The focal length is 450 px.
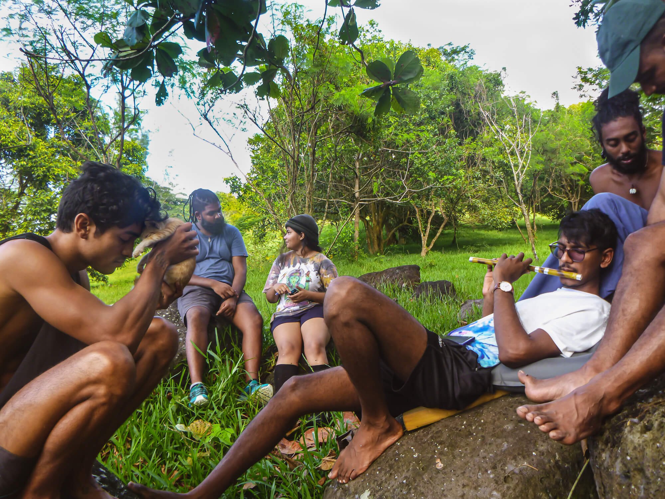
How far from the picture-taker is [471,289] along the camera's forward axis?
6277mm

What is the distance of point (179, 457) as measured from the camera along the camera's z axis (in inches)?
96.6

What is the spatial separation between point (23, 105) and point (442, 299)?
1174 cm

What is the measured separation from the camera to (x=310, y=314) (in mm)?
3492

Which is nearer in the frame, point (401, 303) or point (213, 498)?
point (213, 498)

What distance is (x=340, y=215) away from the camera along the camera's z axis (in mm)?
10852

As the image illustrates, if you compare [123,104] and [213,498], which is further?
[123,104]

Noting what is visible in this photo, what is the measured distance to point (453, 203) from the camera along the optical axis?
13.5m

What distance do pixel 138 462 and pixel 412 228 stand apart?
46.5 feet

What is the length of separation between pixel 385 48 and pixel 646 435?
11181mm

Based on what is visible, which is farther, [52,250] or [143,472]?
[143,472]

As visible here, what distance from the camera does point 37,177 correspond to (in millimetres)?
11195

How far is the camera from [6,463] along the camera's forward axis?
152cm

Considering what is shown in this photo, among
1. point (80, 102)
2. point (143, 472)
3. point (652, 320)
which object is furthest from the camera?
point (80, 102)

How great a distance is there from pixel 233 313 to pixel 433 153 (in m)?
9.08

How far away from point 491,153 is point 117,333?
12553 millimetres

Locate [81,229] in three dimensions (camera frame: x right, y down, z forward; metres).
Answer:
(-1.04, -0.08, 1.85)

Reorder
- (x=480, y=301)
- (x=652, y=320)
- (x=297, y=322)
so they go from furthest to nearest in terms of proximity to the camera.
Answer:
(x=480, y=301)
(x=297, y=322)
(x=652, y=320)

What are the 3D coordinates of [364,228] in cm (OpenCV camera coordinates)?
(112, -73, 1564)

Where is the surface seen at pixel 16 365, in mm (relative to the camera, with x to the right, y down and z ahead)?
(-1293, 472, 1832)

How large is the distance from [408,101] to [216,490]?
177 centimetres

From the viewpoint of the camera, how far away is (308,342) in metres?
3.31

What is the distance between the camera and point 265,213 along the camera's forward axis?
34.6 ft
